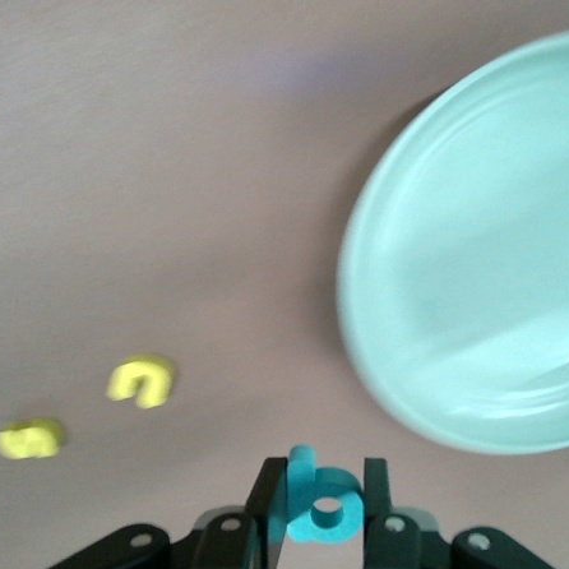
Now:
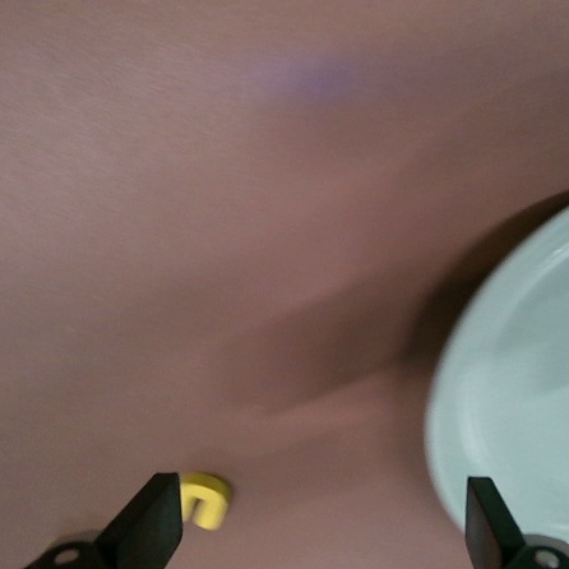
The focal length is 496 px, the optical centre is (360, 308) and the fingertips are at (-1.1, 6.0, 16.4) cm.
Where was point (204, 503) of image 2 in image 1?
[149, 379]
